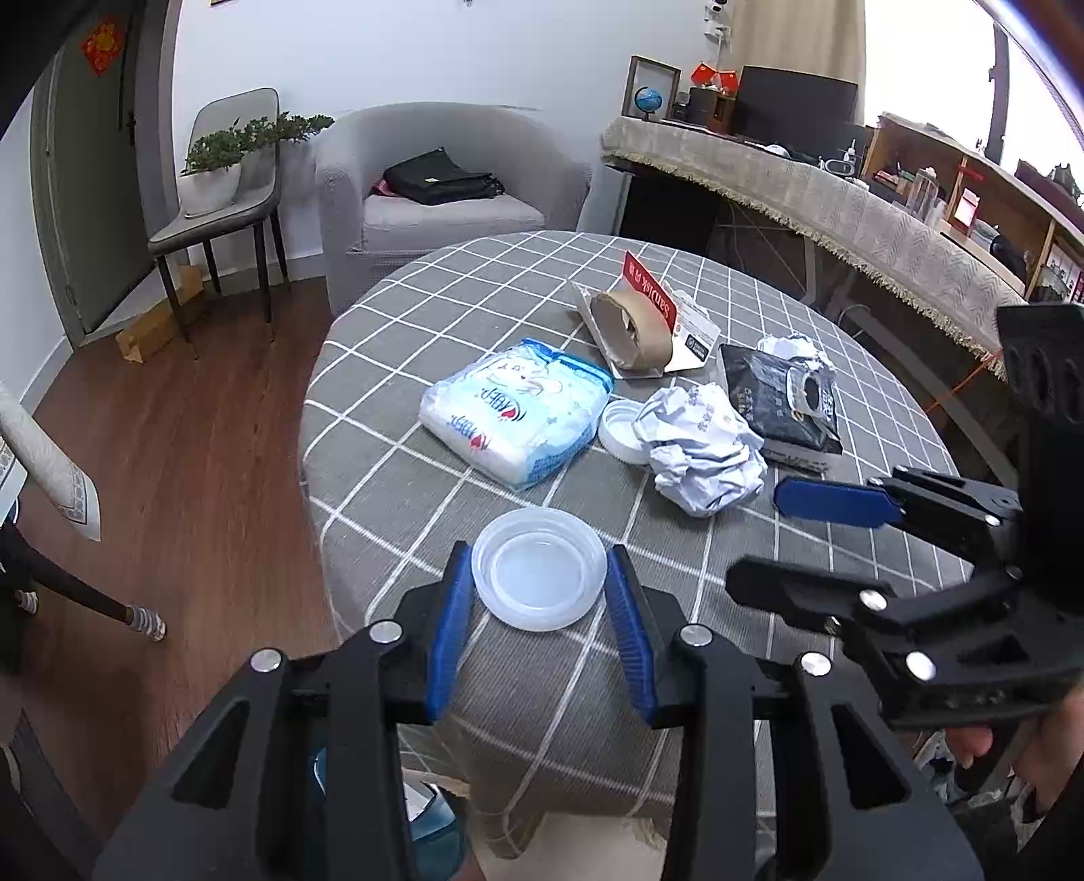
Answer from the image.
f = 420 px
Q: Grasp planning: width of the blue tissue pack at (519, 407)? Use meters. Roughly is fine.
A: Around 0.06 m, I'd say.
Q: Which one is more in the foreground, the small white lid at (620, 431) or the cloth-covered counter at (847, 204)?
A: The small white lid is the nearer one.
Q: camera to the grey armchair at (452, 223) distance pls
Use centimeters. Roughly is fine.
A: 91 cm or so.
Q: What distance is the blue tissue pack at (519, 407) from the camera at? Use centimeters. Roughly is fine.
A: It's roughly 16 cm from the lens.
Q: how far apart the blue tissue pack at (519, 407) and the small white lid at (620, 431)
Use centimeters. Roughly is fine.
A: Roughly 5 cm in a straight line.
